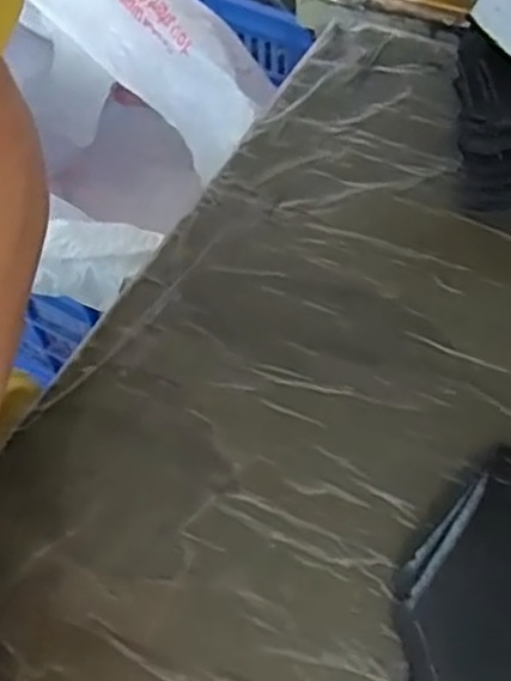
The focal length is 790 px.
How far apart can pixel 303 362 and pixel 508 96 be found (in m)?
0.162

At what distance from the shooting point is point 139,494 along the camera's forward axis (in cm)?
34.9

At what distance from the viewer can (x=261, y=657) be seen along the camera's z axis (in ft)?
1.007

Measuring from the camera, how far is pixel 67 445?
364mm

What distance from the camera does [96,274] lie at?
26.46 inches

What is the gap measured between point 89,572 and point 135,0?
0.646 metres

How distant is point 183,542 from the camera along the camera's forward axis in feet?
1.101

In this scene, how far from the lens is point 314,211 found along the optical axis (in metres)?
0.438

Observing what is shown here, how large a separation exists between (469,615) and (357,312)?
0.521 feet

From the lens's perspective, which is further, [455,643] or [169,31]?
[169,31]

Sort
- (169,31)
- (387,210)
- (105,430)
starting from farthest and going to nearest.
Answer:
(169,31) > (387,210) > (105,430)

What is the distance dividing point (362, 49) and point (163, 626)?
378mm

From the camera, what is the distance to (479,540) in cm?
31.3

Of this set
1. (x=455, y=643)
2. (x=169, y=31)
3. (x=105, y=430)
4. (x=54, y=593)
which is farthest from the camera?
(x=169, y=31)

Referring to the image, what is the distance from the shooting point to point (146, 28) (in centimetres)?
81.0

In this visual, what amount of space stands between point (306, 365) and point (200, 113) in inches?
19.23

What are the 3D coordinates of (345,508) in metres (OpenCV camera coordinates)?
(0.040, 0.072, 0.341)

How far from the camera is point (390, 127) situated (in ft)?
1.563

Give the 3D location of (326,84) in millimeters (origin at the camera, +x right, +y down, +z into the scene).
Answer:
(46, -165, 499)

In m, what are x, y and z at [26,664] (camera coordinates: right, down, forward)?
(-0.085, 0.122, 0.311)

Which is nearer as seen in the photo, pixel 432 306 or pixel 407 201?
pixel 432 306

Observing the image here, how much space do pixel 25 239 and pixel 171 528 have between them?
0.133 meters
